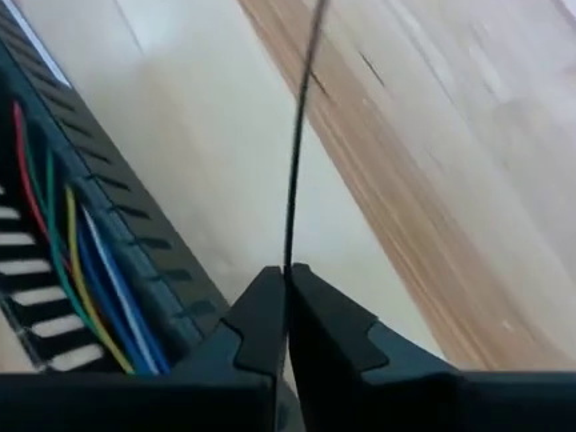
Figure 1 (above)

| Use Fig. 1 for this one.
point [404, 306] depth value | 15 centimeters |
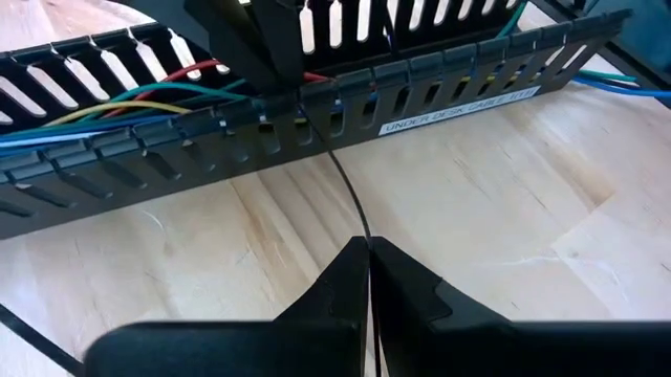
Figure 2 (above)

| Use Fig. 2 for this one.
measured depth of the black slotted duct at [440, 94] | 16 centimeters |
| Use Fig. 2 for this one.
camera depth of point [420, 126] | 18 centimeters |
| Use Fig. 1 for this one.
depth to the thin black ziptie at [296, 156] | 16 centimeters |
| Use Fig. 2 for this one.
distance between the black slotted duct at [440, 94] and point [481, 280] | 9 centimeters |
